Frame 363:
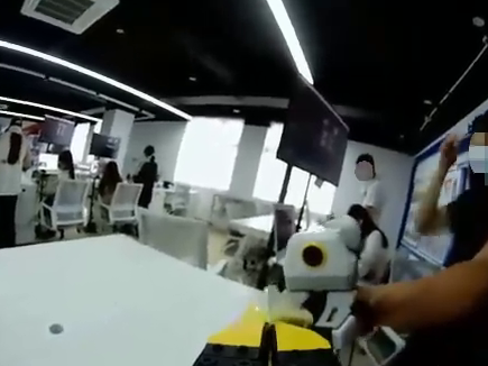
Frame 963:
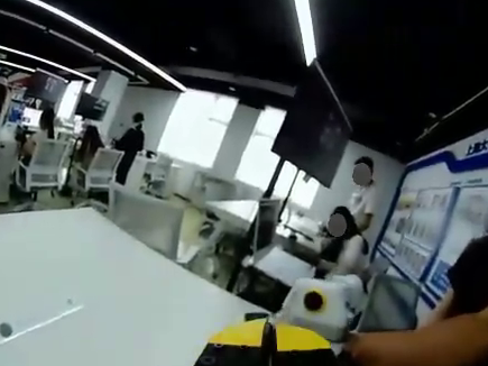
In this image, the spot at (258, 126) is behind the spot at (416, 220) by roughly 2445 mm.
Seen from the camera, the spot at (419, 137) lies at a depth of 2783 mm.
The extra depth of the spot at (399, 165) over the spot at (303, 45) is 1806 mm.
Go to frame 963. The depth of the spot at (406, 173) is 3455 mm.
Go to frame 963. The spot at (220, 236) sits 2265 mm from the camera.
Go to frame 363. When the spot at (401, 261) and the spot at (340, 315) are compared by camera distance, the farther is the spot at (401, 261).
